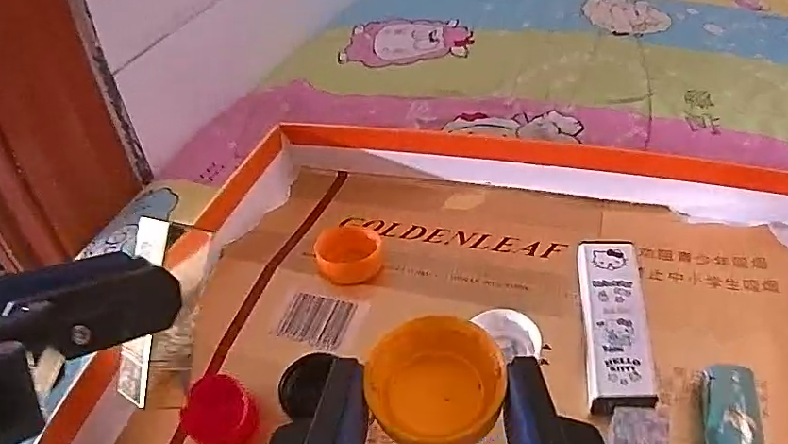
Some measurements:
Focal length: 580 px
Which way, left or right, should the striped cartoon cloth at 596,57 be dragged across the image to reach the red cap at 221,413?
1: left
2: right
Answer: 1
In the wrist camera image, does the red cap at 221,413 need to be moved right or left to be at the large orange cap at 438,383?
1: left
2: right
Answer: 2
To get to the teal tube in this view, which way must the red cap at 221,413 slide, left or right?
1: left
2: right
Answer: 2
